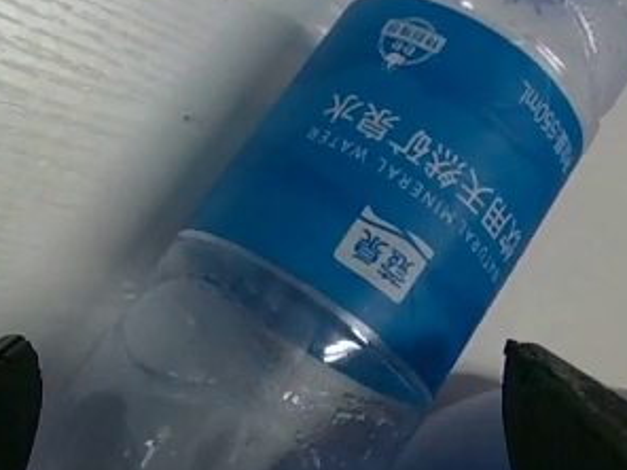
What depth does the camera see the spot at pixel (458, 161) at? About 15.6 cm from the camera.
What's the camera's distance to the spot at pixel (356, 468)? Looks like 15.6 cm.
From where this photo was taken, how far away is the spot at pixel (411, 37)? Close to 16.3 cm.
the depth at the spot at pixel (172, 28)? 17.8 cm.
